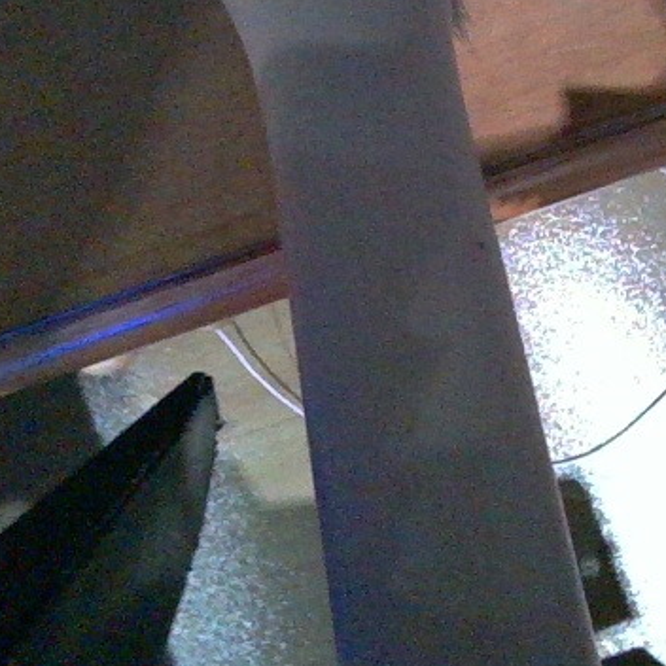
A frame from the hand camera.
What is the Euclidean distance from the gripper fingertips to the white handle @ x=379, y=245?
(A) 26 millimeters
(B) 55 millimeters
A
